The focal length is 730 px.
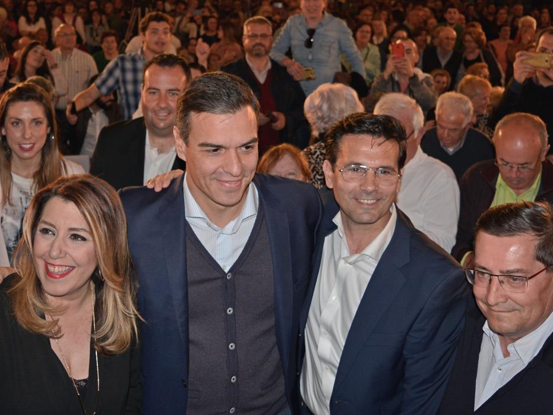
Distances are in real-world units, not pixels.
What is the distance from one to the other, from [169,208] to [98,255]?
317 mm

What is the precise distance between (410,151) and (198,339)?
6.57 feet

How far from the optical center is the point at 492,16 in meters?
14.6

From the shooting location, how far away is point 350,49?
7176 mm

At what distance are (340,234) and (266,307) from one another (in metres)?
0.39

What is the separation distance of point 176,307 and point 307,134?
160 inches

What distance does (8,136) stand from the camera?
3.61 m

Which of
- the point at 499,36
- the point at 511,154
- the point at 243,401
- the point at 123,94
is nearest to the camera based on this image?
the point at 243,401

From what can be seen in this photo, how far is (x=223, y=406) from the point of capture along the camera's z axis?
2.51 metres

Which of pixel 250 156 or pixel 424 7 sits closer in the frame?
pixel 250 156

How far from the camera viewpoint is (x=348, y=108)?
478cm

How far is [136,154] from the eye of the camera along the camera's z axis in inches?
155

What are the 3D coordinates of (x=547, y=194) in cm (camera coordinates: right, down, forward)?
(147, -7, 392)

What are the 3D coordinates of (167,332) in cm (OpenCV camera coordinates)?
(-36, 41, 242)

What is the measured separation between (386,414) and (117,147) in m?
2.18

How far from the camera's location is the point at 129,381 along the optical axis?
243 centimetres

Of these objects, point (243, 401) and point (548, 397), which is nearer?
point (548, 397)

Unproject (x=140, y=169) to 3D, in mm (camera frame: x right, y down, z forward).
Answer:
(-725, -201, 3897)

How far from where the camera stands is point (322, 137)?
188 inches

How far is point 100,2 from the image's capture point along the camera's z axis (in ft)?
47.1

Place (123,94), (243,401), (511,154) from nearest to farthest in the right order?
(243,401)
(511,154)
(123,94)

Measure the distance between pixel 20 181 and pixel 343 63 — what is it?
607cm

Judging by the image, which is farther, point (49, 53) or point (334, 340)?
point (49, 53)
